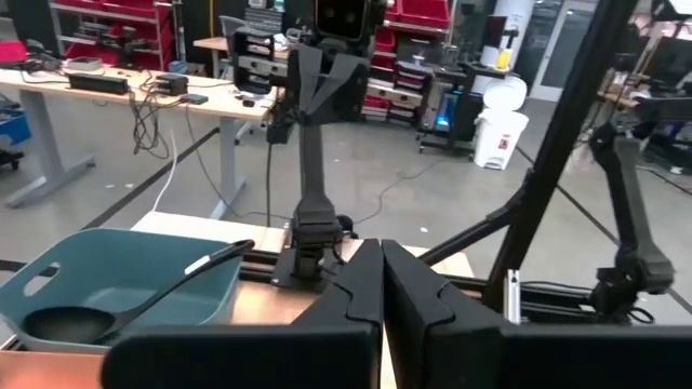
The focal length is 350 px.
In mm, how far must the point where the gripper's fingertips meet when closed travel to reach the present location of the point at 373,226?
2472

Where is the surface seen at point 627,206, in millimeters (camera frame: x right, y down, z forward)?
(530, 18, 658)

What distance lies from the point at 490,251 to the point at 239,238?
2.105 metres

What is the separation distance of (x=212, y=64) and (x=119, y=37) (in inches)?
93.25

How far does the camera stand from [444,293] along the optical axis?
0.070 meters

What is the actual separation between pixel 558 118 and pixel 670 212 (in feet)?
13.545

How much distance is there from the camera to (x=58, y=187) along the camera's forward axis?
2446 mm

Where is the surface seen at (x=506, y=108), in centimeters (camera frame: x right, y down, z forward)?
(167.8, -94.8, 370.6)

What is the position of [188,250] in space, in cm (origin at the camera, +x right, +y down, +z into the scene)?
(-26.1, 8.6, 56.7)

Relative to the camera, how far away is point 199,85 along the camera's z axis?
2.191m

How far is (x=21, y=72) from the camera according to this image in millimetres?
1895

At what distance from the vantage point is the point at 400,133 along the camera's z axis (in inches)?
179.63

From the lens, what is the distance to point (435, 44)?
4200 mm

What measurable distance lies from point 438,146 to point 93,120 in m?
3.713

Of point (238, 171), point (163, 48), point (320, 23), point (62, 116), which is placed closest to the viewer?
point (320, 23)

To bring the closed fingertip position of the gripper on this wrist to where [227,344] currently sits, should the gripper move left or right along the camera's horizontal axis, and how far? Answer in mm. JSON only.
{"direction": "left", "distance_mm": 22}

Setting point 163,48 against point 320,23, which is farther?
point 163,48

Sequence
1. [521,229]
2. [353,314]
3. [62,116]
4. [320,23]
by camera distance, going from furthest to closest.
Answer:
[62,116] > [521,229] > [320,23] > [353,314]

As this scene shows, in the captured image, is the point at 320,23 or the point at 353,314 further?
the point at 320,23

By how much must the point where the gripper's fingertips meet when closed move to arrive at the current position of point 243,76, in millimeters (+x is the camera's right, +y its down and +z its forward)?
(-110, -135, 223)

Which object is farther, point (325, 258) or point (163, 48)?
point (163, 48)

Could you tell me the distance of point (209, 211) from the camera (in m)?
2.425

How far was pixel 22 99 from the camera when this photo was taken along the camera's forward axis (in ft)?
7.100

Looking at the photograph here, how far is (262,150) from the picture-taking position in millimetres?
3449

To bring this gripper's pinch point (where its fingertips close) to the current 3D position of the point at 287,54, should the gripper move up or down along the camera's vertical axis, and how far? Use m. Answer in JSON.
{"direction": "up", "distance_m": 0.158}

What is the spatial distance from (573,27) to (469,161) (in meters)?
2.562

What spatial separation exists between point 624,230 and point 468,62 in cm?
359.9
